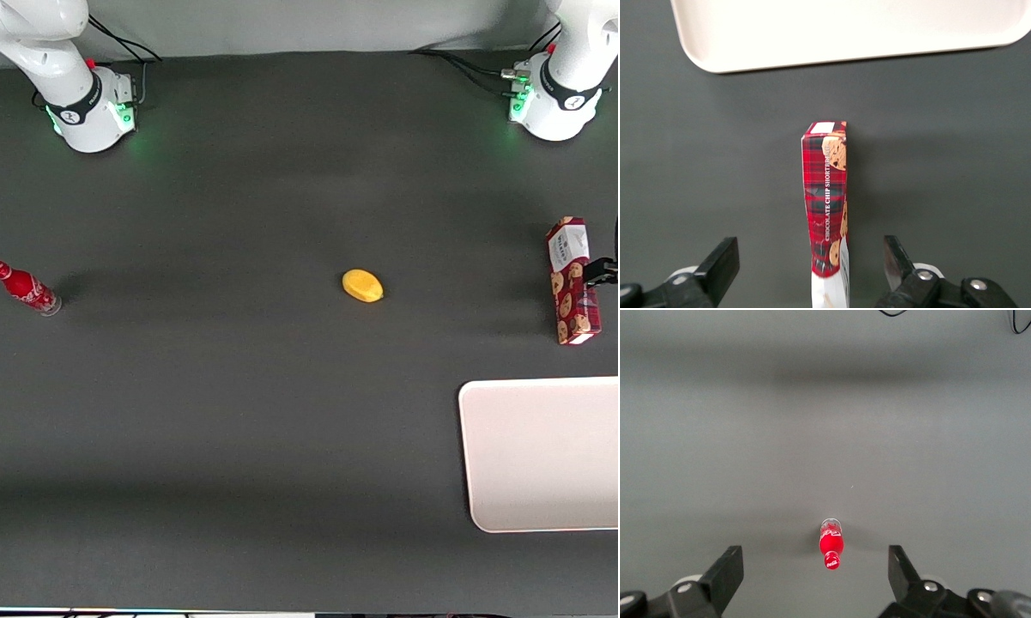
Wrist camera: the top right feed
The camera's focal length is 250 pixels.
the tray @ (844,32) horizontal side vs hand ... Right
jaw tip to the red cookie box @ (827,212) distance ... 0.053 meters
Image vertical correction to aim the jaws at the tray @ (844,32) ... Up
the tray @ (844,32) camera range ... 0.267 meters
